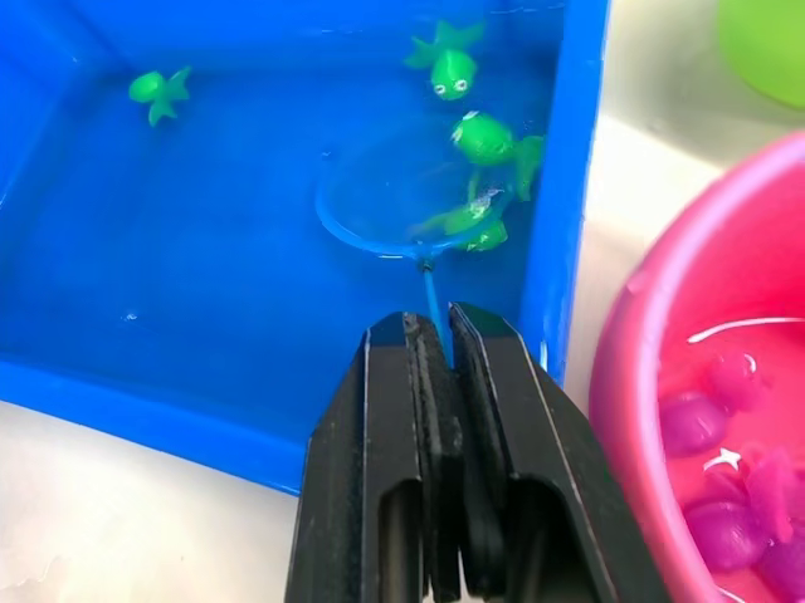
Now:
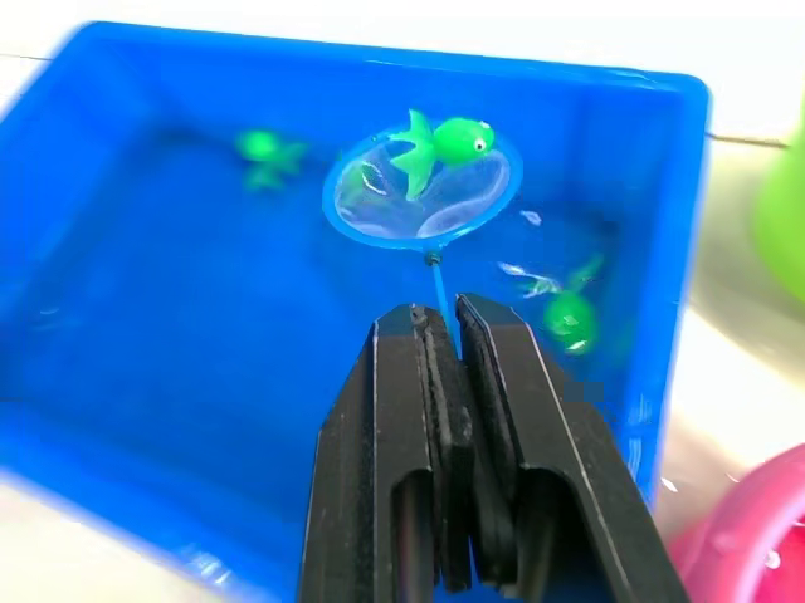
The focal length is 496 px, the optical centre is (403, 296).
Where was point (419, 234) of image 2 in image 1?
moved
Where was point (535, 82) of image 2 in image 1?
out of view
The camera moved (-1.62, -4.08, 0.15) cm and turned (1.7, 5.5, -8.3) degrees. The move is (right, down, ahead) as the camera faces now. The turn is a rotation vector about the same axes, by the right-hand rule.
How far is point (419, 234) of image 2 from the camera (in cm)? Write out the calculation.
Match in image 1: it moved, so can't triangulate
Depth ~ 17.8 cm
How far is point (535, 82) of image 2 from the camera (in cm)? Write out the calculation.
Match in image 1: out of view, so can't triangulate
Depth ~ 18.8 cm
